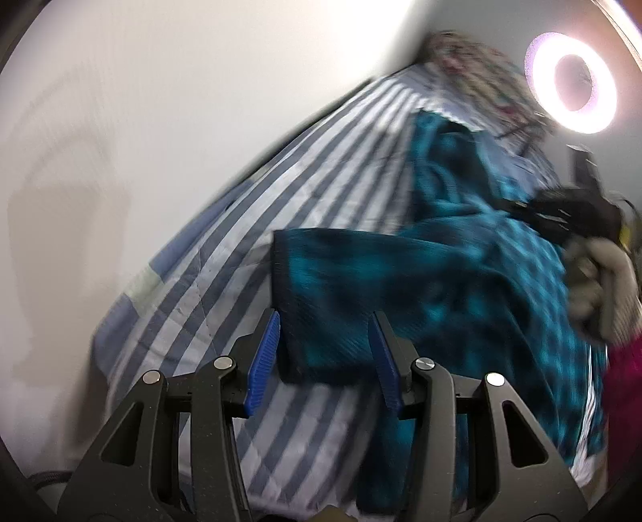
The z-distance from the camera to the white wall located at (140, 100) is 3.7 inches.
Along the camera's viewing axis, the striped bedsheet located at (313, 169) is 11.3 inches out.
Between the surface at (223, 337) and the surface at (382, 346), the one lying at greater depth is the surface at (223, 337).
